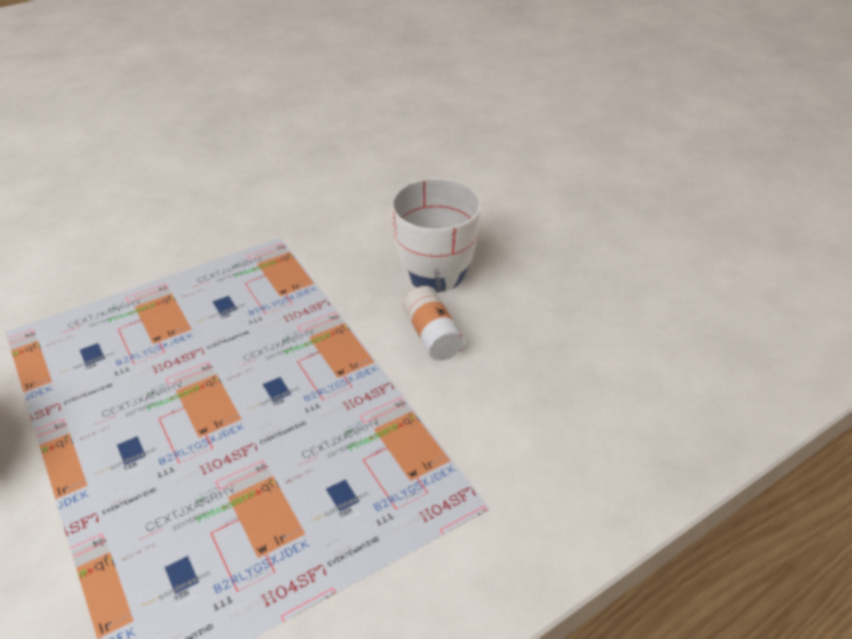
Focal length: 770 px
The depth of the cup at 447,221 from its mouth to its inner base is 0.057 m.
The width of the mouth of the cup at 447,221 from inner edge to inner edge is 0.060 m.
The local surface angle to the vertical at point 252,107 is 90°.
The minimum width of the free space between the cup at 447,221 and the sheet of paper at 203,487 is 0.058 m.
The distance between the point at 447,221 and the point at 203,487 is 0.266 m.
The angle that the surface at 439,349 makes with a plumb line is 0°.
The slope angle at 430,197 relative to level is 87°.
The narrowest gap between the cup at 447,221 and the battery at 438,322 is 0.013 m.
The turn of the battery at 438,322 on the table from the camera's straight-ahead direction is 22°.
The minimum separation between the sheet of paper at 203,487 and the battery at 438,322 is 0.030 m.
